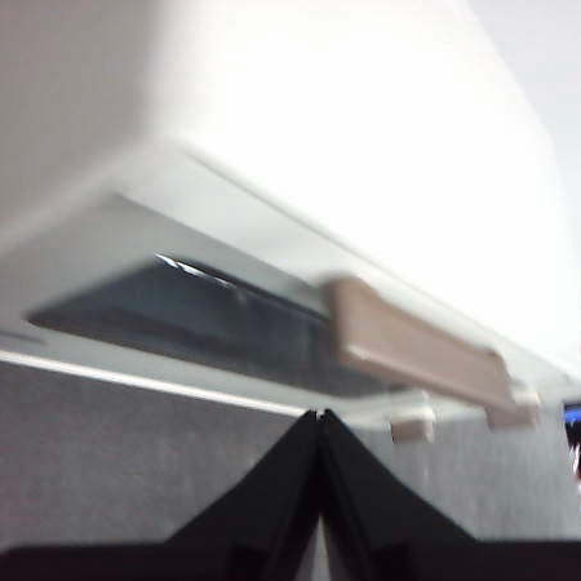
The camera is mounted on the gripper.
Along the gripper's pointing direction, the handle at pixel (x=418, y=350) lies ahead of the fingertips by 9 centimeters.
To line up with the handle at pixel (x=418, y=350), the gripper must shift right.
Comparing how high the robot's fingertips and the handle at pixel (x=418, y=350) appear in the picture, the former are lower.
